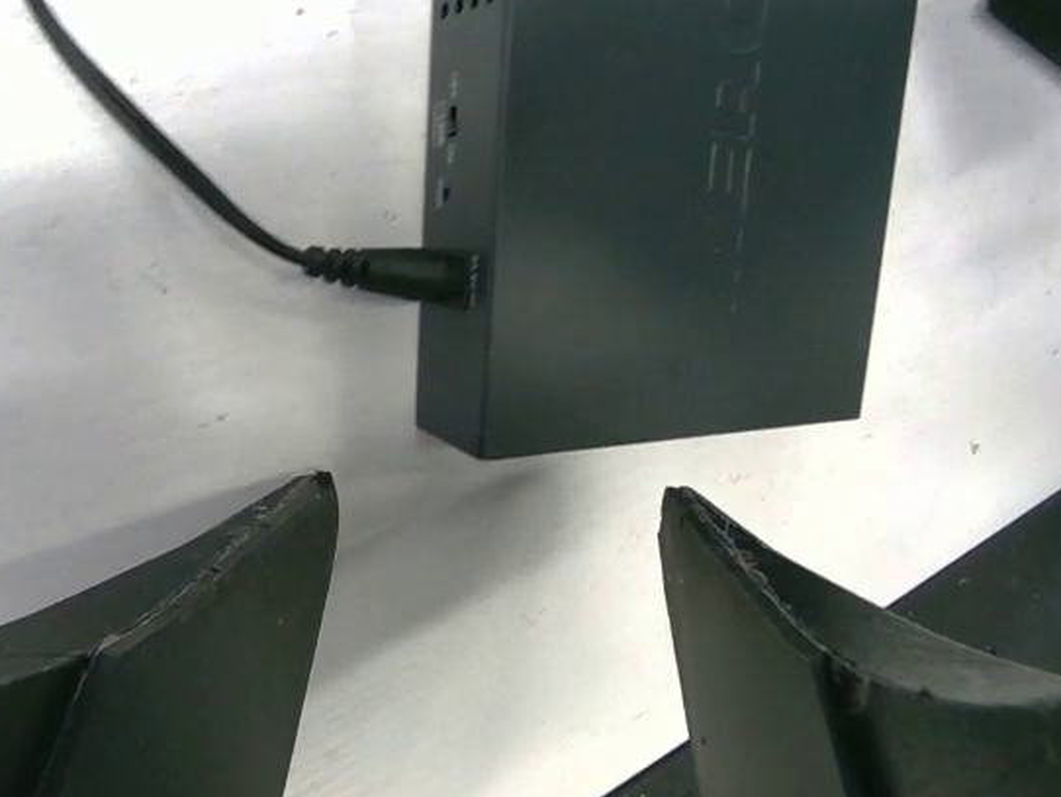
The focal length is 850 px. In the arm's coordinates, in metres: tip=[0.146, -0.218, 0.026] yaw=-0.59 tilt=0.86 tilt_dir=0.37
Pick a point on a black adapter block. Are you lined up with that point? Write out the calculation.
Black adapter block: at (668, 59)
Spot straight below the gripper: (441, 471)
Offset right in the image ≈ 0.030 m
Offset up in the image ≈ 0.074 m
Image right, in the arm's axes = (cos(yaw), sin(yaw)) = (cos(-0.59), sin(-0.59)) = (0.831, -0.556)
Image up, in the arm's axes = (-sin(yaw), cos(yaw)) = (0.556, 0.831)
Move = offset right * image right + offset up * image up = 0.030 * (0.831, -0.556) + 0.074 * (0.556, 0.831) = (0.066, 0.045) m
Target = tip + move = (0.146, -0.218) + (0.066, 0.045) = (0.212, -0.173) m
Length of the move = sqrt(0.066^2 + 0.045^2) = 0.080 m
Lined up (within 0.02 m)? 0.080 >= 0.02, so no
